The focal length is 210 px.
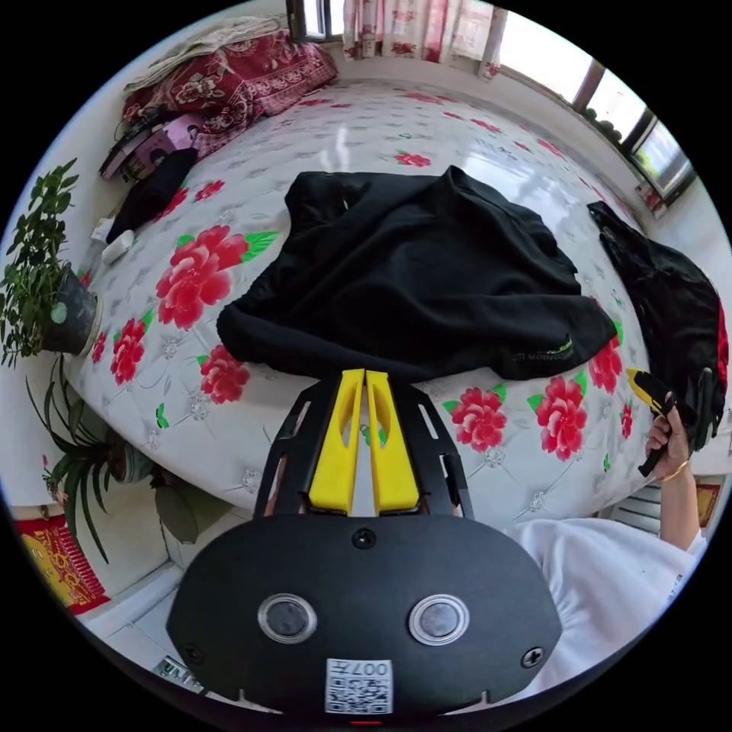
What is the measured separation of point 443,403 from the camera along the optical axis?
233 mm

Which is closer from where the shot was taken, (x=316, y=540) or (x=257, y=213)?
(x=316, y=540)

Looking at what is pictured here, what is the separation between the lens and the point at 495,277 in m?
0.24

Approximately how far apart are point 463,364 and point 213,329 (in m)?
0.32

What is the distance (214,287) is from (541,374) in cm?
48.2

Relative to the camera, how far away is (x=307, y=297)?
0.703 ft

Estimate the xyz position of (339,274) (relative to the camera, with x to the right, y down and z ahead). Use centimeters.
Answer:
(-2.9, -10.3, 21.1)

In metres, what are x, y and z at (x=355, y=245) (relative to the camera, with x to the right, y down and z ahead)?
(-0.013, -0.143, 0.215)

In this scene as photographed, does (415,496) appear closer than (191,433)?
Yes

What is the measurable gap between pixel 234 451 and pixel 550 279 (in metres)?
0.51

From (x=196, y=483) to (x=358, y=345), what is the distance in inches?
10.83

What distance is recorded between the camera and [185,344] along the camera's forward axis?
0.23m

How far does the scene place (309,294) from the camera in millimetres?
214

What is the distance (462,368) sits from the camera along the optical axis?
0.22 m

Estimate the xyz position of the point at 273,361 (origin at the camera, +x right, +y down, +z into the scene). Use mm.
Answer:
(-101, -12, 216)

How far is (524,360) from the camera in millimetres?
229

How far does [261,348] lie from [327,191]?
23.4 centimetres

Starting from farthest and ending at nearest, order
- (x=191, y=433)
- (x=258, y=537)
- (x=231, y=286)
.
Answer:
(x=231, y=286), (x=191, y=433), (x=258, y=537)

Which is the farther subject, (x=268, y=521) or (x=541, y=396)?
(x=541, y=396)

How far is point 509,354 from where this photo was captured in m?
0.22

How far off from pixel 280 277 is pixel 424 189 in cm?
23.8

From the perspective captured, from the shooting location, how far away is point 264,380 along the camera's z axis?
0.754 feet

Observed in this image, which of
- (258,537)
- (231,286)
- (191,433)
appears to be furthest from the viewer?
(231,286)
